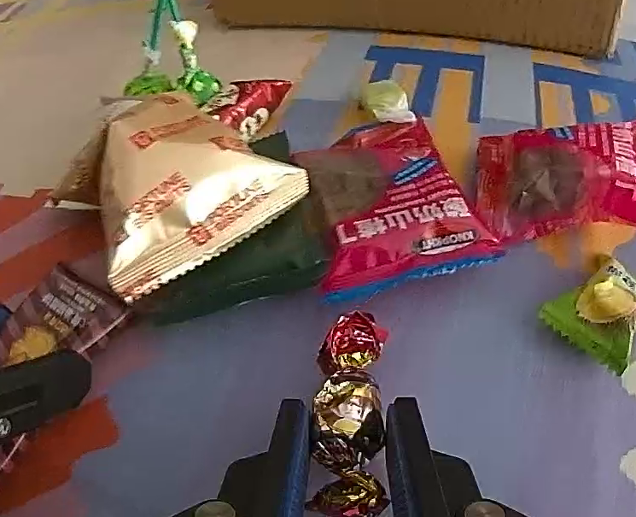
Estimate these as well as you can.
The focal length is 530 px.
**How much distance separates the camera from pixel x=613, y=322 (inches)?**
roughly 5.2 in

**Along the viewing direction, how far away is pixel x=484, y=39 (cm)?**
roughly 26.3 cm

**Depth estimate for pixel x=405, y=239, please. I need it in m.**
roughly 0.156 m

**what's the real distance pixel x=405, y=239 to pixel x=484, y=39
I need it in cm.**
roughly 17.0 cm

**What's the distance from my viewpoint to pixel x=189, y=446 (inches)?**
roughly 5.5 in

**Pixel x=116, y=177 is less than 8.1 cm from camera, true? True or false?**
false

